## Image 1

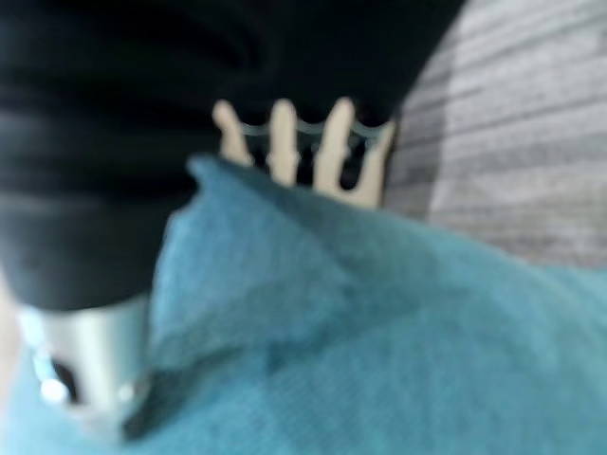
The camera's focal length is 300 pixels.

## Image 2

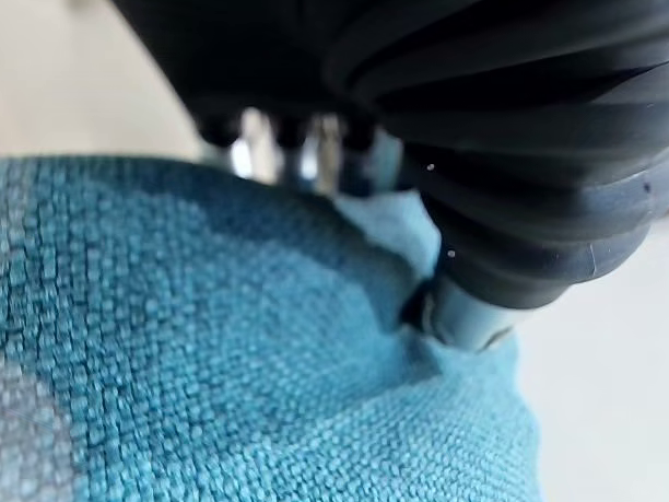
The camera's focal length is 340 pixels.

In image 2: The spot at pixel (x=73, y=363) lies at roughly 0.066 meters from the camera.
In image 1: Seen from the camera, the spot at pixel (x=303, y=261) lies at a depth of 0.085 meters.
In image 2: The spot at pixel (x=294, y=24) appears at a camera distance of 0.064 meters.
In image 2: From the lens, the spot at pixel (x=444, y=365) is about 0.100 meters away.
